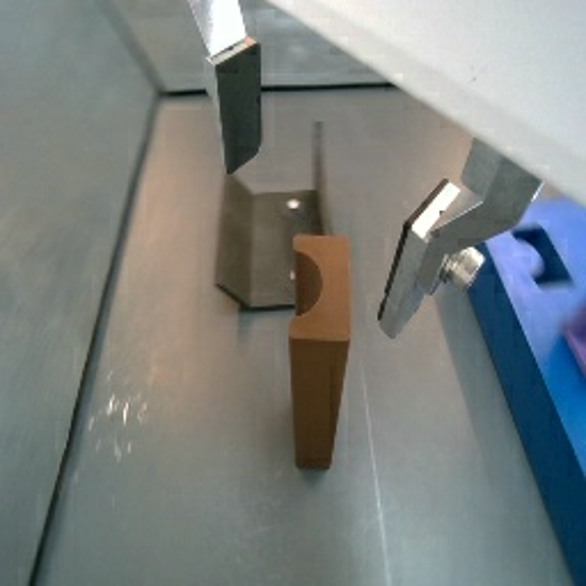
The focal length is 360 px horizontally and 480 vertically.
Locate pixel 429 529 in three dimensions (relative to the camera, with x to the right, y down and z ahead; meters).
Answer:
(0.105, 0.129, 0.260)

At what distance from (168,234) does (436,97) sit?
14.45 inches

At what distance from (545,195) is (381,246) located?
0.204m

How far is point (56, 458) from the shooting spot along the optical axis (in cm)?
28.0

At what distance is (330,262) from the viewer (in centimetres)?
18.1

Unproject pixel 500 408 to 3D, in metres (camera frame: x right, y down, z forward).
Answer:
(0.180, 0.071, 0.299)

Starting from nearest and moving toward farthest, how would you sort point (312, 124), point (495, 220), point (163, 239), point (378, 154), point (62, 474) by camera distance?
point (495, 220), point (62, 474), point (163, 239), point (378, 154), point (312, 124)

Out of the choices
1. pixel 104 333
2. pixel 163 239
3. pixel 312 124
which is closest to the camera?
pixel 104 333

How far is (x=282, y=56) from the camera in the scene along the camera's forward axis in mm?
510

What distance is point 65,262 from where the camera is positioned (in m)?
0.339

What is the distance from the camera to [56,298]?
0.321 metres

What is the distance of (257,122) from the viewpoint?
143mm

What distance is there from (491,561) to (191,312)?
0.289m

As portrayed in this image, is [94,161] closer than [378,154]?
Yes

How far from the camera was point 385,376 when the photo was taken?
316 millimetres

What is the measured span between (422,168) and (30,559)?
46.8cm

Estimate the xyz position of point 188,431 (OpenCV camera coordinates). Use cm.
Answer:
(-8.1, 8.5, 29.9)

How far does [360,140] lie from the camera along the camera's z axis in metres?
0.462

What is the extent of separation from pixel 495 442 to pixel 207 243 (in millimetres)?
306

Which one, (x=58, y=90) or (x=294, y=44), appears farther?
(x=294, y=44)

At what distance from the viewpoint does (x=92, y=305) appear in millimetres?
343

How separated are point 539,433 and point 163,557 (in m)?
0.285

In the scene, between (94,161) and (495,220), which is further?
(94,161)
